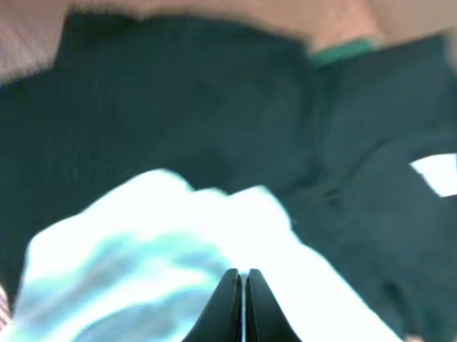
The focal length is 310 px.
Prompt: How far is it from the fingertips to the cloth seen at (129, 262)? (in centimetres) No need to be exact. Don't use digits.
Response: six centimetres

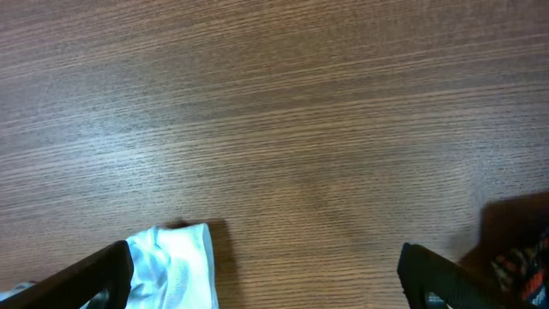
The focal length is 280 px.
Prompt: How far is it from the fingertips to the cloth seen at (519, 266)? (in centimetres) No need to be exact. Don't use digits.
Response: sixteen centimetres

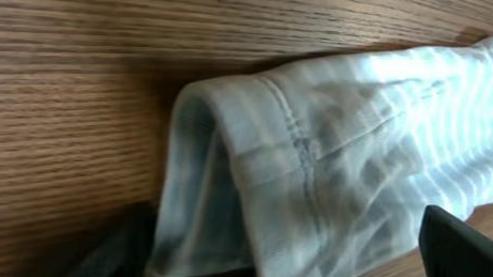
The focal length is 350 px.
Prompt: How far is it from the fingertips to the striped cloth seen at (327, 142)? (in centimetres) No need to be exact. Don't use digits.
Response: three centimetres

